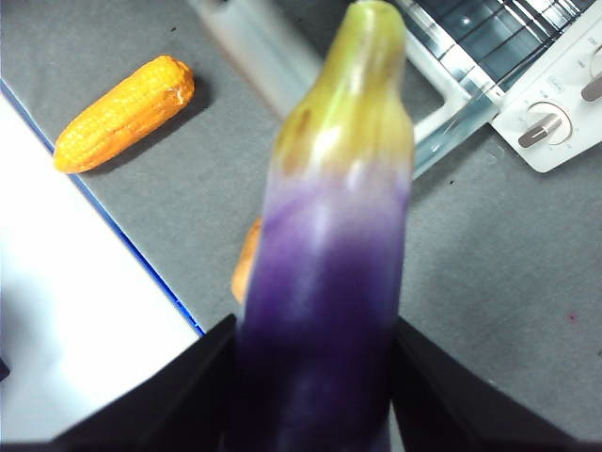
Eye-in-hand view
Prompt: i need the depth for the corn at pixel (125, 114)
Answer in mm. Roughly is fine.
Response: Estimated at 349 mm.

Prompt: Is it more than 600 mm from the camera to the spot at pixel (11, 204)?
Response: no

Prompt: Not the pixel distance, the real one: how far is the corn at pixel (125, 114) from the spot at pixel (71, 265)? Answer in mm. Roughly is fine.
Response: It's about 132 mm.

Prompt: Can you tell me whether the spot at pixel (192, 365) or the spot at pixel (475, 112) is closer to the camera?
Response: The spot at pixel (192, 365) is closer to the camera.

Prompt: Check: the spot at pixel (71, 265) nearer than 270 mm to camera?
Response: no

